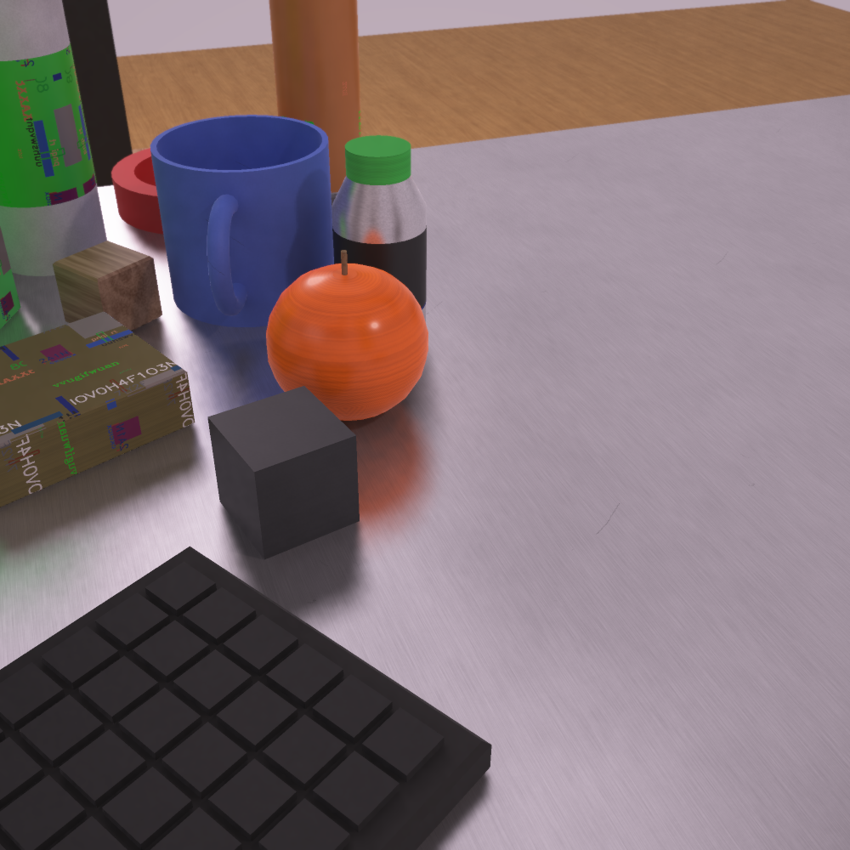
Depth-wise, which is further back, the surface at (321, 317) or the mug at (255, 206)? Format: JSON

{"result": "mug at (255, 206)"}

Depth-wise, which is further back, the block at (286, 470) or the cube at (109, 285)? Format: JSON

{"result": "cube"}

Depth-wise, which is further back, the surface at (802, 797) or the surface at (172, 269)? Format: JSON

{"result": "surface at (172, 269)"}

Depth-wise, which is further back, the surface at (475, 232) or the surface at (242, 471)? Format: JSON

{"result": "surface at (475, 232)"}

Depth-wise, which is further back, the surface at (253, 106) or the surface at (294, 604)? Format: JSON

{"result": "surface at (253, 106)"}

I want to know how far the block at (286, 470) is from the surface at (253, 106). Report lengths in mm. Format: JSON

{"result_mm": 3939}

